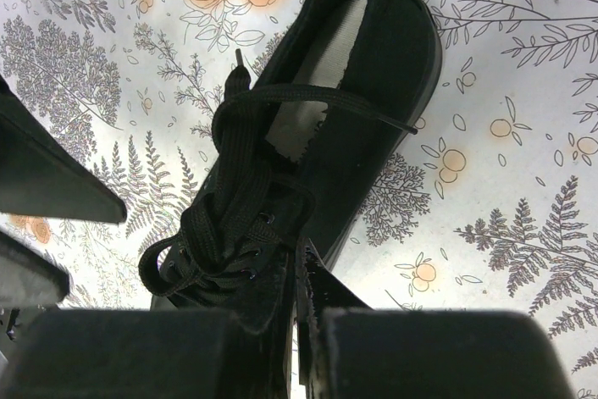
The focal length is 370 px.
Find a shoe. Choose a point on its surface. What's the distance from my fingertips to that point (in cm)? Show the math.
Where the fingertips would meet: at (295, 244), depth ≈ 14.9 cm
Shoe: at (247, 216), depth ≈ 16.9 cm
Ahead = object depth − fingertip depth = 16.9 − 14.9 = 2.0 cm
Right of the fingertips ≈ -2.2 cm
Down from the fingertips ≈ -1.1 cm
Straight-line distance = √(ahead² + right² + down²) = √(2.0² + (-2.2)² + (-1.1)²) = 3.2 cm
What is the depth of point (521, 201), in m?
0.17
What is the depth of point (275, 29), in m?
0.20
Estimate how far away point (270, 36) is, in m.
0.21
